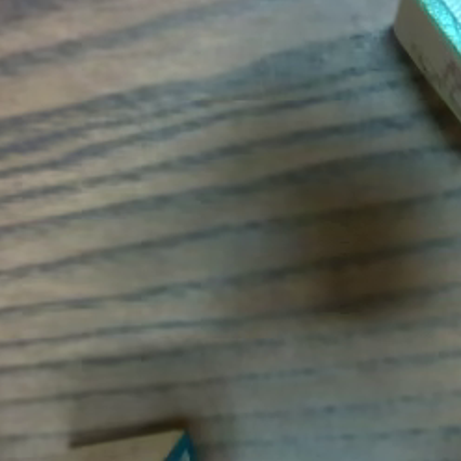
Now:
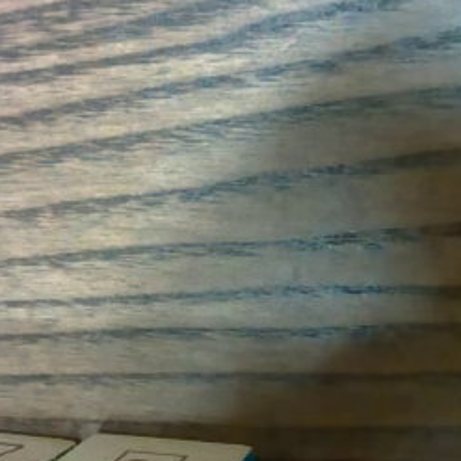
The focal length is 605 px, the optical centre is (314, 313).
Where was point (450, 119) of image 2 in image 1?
[217, 211]
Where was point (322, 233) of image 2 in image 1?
[142, 290]
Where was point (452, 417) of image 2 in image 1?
[245, 407]
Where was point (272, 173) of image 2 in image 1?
[103, 252]
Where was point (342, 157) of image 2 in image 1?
[150, 238]
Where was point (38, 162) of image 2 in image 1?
out of view
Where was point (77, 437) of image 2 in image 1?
out of view
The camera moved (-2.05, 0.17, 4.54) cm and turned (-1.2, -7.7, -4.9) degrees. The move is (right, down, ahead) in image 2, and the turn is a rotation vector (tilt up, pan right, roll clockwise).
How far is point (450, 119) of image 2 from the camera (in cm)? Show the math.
Same point in image 1: (217, 211)
Lens distortion: small
Without the rotation = (217, 211) rotated by (1.2, 7.7, 4.9) degrees = (308, 195)
Disparity in x = 308 - 450 = -142 px
Pixels from centre = 308 - 314 = -6 px
Depth = (focal length * move right - pixels from centre * move ahead) / disparity = (605 * (-2.05) - (-6) * 4.54) / (-142) = (-1240.25 - (-27.24)) / (-142) = -1213.01 / (-142) = 8.5 cm
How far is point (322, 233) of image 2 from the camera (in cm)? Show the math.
Same point in image 1: (142, 290)
Lens distortion: small
Without the rotation = (142, 290) rotated by (1.2, 7.7, 4.9) degrees = (230, 267)
Disparity in x = 230 - 322 = -92 px
Pixels from centre = 230 - 314 = -84 px
Depth = (focal length * move right - pixels from centre * move ahead) / disparity = (605 * (-2.05) - (-84) * 4.54) / (-92) = (-1240.25 - (-381.36)) / (-92) = -858.89 / (-92) = 9.3 cm
